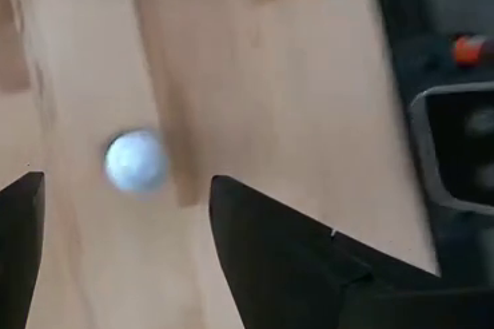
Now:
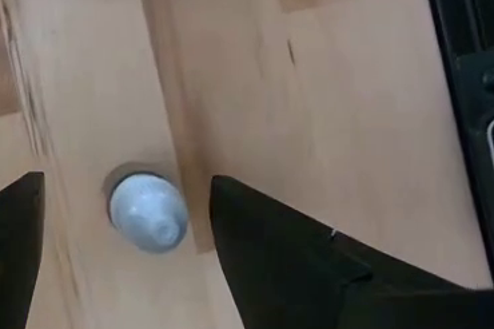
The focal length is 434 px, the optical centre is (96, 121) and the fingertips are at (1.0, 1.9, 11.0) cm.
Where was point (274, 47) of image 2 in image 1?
[243, 36]
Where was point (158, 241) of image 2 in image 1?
[146, 193]
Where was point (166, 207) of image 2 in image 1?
[152, 165]
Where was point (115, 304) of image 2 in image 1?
[110, 248]
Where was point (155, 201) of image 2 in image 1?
[143, 159]
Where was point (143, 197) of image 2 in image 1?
[132, 156]
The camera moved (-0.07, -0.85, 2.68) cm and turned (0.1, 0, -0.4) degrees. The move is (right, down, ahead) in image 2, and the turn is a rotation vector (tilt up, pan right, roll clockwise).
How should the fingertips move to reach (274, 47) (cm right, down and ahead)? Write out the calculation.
In image 1: (243, 36)
Lens distortion: small
Corrected for the turn = (243, 36) rotated by (-0.1, 0, 0.4) degrees = (244, 38)
Parallax in x = 244 - 274 = -30 px
Pixels from centre = 244 - 96 = 148 px
Depth = (focal length * move right - pixels from centre * move ahead) / parallax = (434 * (-0.07) - 148 * 2.68) / (-30) = (-30.38 - 396.64) / (-30) = -427.02 / (-30) = 14.2 cm
Right of the camera = (x - centre x) * depth / focal length = (274 - 96) * 14.2 / 434 = 5.8 cm
Down from the camera = (y - centre y) * depth / focal length = (47 - 121) * 14.2 / 434 = -2.4 cm
From the fingertips = (right, down, depth) - fingertips = (5.8, -2.4, 14.2) - (1.0, 1.9, 11.0) = (4.8, -4.3, 3.2) cm
Between the fingers? no
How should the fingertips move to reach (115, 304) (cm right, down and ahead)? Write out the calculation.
In image 1: (110, 248)
Lens distortion: small
Corrected for the turn = (110, 248) rotated by (-0.1, 0, 0.4) degrees = (109, 249)
Parallax in y = 249 - 304 = -55 px
Pixels from centre = 249 - 121 = 128 px
Depth = (focal length * move down - pixels from centre * move ahead) / parallax = (434 * (-0.85) - 128 * 2.68) / (-55) = (-368.9 - 343.04) / (-55) = -711.94 / (-55) = 12.9 cm
Right of the camera = (x - centre x) * depth / focal length = (115 - 96) * 12.9 / 434 = 0.6 cm
Down from the camera = (y - centre y) * depth / focal length = (304 - 121) * 12.9 / 434 = 5.4 cm
From the fingertips = (right, down, depth) - fingertips = (0.6, 5.4, 12.9) - (1.0, 1.9, 11.0) = (-0.4, 3.5, 1.9) cm
Between the fingers? no
